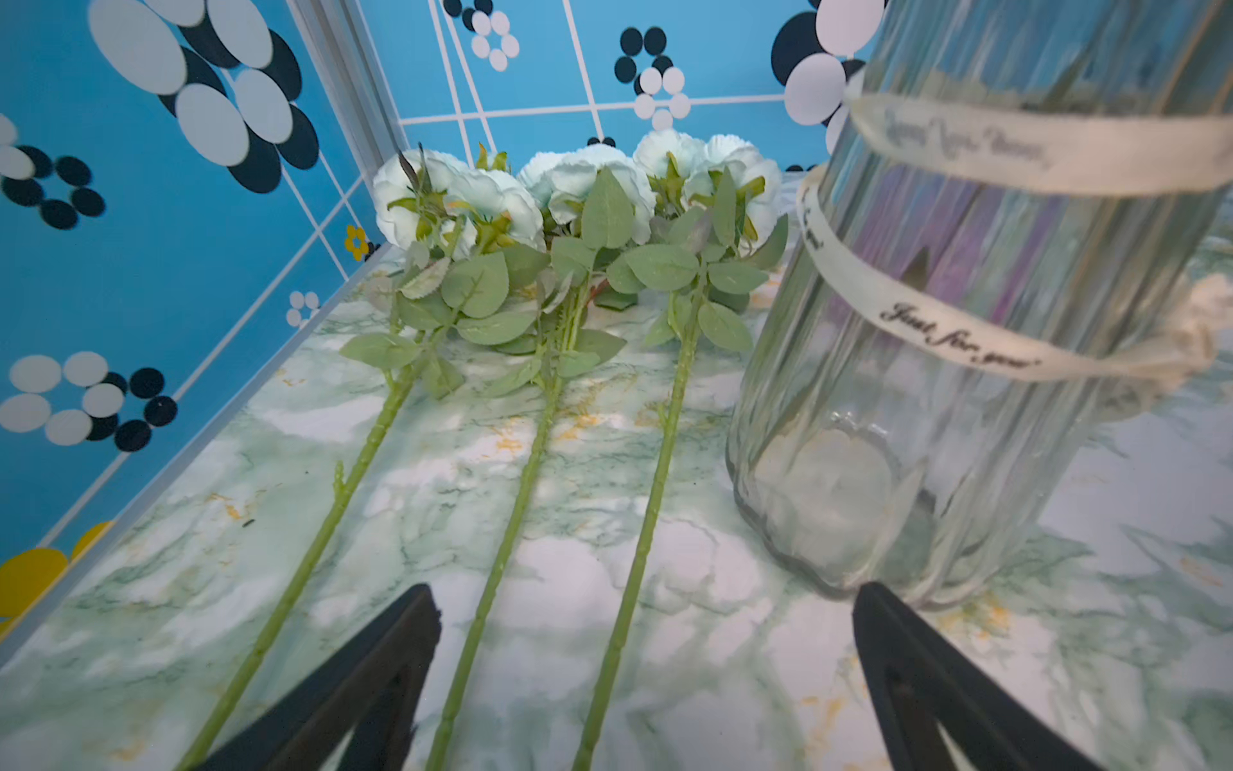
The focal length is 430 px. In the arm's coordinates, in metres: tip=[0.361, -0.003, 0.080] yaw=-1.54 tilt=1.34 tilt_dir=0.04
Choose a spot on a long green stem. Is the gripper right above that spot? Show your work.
Long green stem: pixel (618, 638)
Going straight down, the gripper lands at: (644, 707)
Gap right in the picture: about -0.009 m
Gap up in the picture: about 0.019 m
Picture right, in the arm's axes = (cos(yaw), sin(yaw)) = (cos(-1.54), sin(-1.54)) = (0.031, -1.000)
Picture up, in the arm's axes = (-sin(yaw), cos(yaw)) = (1.000, 0.031)
Move = gap right * picture right + gap up * picture up = -0.009 * (0.031, -1.000) + 0.019 * (1.000, 0.031) = (0.019, 0.010) m
New position = tip + move = (0.361, -0.003) + (0.019, 0.010) = (0.380, 0.007) m
Length of the move = sqrt(0.019^2 + 0.010^2) = 0.021 m
Lined up (within 0.02 m)? 0.021 >= 0.02, so no
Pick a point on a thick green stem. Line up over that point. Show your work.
Thick green stem: pixel (408, 376)
Going straight down, the gripper lands at: (644, 707)
Gap right in the picture: about -0.123 m
Gap up in the picture: about 0.130 m
Picture right, in the arm's axes = (cos(yaw), sin(yaw)) = (cos(-1.54), sin(-1.54)) = (0.031, -1.000)
Picture up, in the arm's axes = (-sin(yaw), cos(yaw)) = (1.000, 0.031)
Move = gap right * picture right + gap up * picture up = -0.123 * (0.031, -1.000) + 0.130 * (1.000, 0.031) = (0.126, 0.127) m
New position = tip + move = (0.361, -0.003) + (0.126, 0.127) = (0.487, 0.124) m
Length of the move = sqrt(0.126^2 + 0.127^2) = 0.179 m
Lined up to begin with (within 0.02 m)? 0.179 >= 0.02, so no
